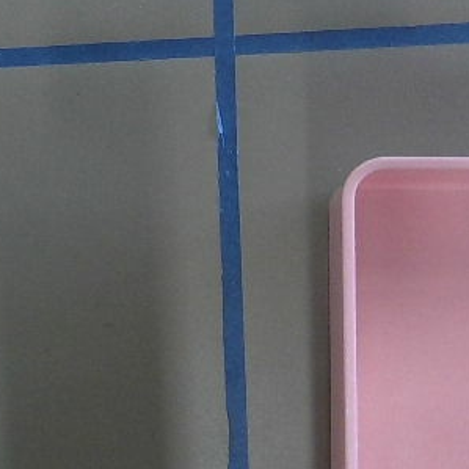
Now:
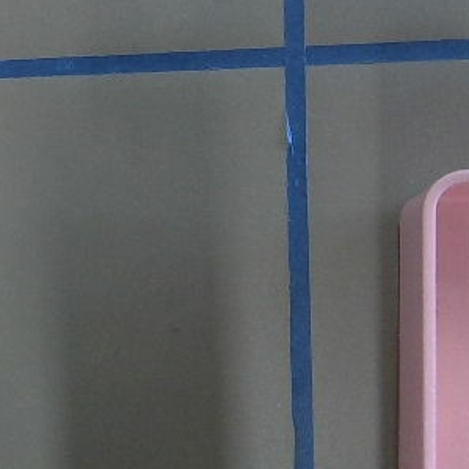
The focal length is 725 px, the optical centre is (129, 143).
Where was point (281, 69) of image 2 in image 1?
[211, 59]
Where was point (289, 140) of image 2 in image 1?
[220, 130]
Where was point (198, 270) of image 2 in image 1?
[131, 263]
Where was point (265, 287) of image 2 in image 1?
[198, 279]
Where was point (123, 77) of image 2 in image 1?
[52, 69]
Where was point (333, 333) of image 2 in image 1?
[265, 323]
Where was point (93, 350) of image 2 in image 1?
[25, 348]
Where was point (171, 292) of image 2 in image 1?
[104, 286]
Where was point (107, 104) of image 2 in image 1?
[36, 96]
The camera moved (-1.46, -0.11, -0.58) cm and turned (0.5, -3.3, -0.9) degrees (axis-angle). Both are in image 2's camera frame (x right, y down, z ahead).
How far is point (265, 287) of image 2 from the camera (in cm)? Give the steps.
Match in image 1: (198, 279)
Lens distortion: small
Without the rotation = (198, 279) rotated by (-0.5, 3.3, 0.9) degrees = (238, 288)
Parallax in x = 238 − 265 = -27 px
Pixels from centre = 238 − 129 = 109 px
Depth = (focal length × move right − pixels from centre × move ahead) ÷ parallax = (725 × (-1.46) − 109 × (-0.58)) ÷ (-27) = (-1058.5 − (-63.22)) ÷ (-27) = -995.28 ÷ (-27) = 36.9 cm
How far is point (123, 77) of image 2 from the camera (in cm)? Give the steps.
Match in image 1: (52, 69)
Lens distortion: small
Without the rotation = (52, 69) rotated by (-0.5, 3.3, 0.9) degrees = (95, 75)
Parallax in x = 95 − 123 = -28 px
Pixels from centre = 95 − 129 = -34 px
Depth = (focal length × move right − pixels from centre × move ahead) ÷ parallax = (725 × (-1.46) − (-34) × (-0.58)) ÷ (-28) = (-1058.5 − 19.72) ÷ (-28) = -1078.22 ÷ (-28) = 38.5 cm
